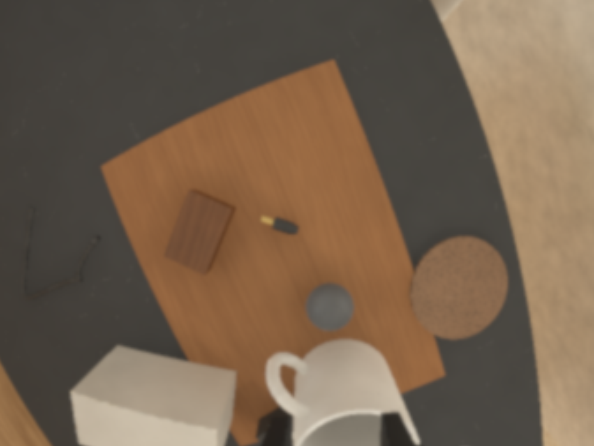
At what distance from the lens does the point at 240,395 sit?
1.109 ft

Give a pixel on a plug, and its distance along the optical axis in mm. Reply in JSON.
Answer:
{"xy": [281, 224], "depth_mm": 308}

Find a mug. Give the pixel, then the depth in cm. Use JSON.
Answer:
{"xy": [342, 441], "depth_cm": 30.0}

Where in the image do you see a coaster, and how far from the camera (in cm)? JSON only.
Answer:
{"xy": [459, 288], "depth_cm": 31.7}

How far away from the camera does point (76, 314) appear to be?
0.337 metres

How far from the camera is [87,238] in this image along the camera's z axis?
1.075 feet

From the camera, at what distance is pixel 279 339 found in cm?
33.0

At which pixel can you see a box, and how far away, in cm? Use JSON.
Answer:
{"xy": [155, 409], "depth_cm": 25.0}

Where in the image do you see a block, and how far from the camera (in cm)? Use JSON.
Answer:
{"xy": [200, 231], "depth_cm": 30.1}

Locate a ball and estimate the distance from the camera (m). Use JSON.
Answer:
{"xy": [330, 307], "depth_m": 0.286}

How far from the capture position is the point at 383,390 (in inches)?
9.70

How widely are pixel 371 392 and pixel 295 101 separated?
234 millimetres

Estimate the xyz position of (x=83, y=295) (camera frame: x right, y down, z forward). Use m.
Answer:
(-0.214, 0.065, 0.334)

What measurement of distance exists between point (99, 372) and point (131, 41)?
0.297m

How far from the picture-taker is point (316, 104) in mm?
307

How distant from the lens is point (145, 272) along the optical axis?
32.7cm

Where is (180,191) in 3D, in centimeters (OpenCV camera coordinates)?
(-10.0, -2.9, 31.8)

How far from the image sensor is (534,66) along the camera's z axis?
1.933 feet

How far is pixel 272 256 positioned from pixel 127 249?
0.446 ft
